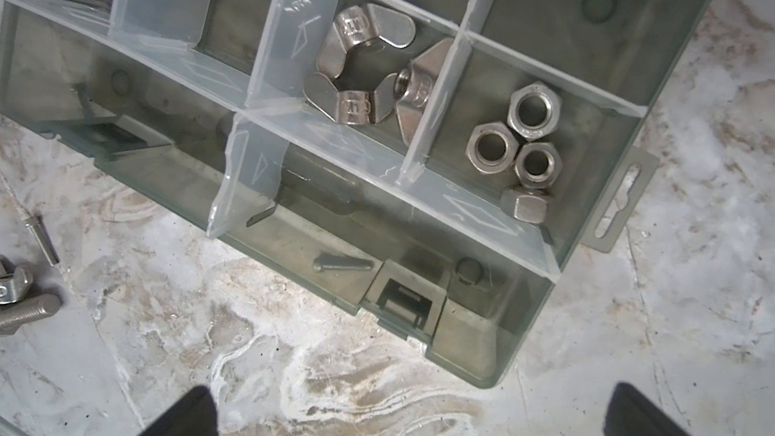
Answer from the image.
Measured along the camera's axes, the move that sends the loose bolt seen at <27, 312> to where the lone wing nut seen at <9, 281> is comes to 1cm to the left, 2cm up and 0cm back.
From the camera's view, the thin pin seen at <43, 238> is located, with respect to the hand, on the left.
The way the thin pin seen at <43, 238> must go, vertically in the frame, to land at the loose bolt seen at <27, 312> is down.
